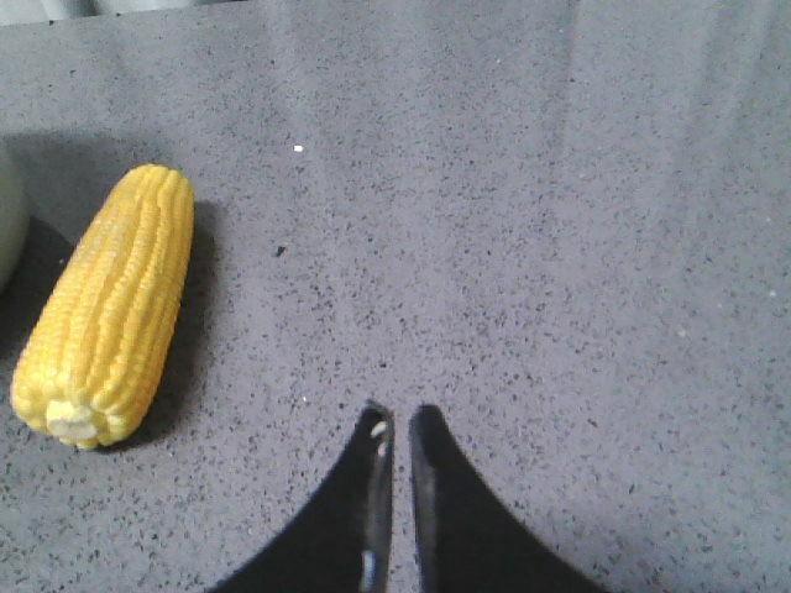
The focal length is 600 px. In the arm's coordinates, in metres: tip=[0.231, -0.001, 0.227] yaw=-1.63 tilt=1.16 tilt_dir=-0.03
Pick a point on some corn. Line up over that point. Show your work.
Corn: at (92, 361)
Going straight down, the gripper lands: below the image
Error right in the image ≈ -0.115 m
Error up in the image ≈ 0.078 m
Image right, in the arm's axes = (cos(yaw), sin(yaw)) = (cos(-1.63), sin(-1.63)) = (-0.059, -0.998)
Image up, in the arm's axes = (-sin(yaw), cos(yaw)) = (0.998, -0.059)
Move = error right × image right + error up × image up = -0.115 × (-0.059, -0.998) + 0.078 × (0.998, -0.059) = (0.085, 0.110) m
New position = tip + move = (0.231, -0.001) + (0.085, 0.110) = (0.316, 0.109) m
Distance to move = √(0.085² + 0.110²) = 0.139 m
Lined up before the move (within 0.02 m)? 0.139 ≥ 0.02, so no
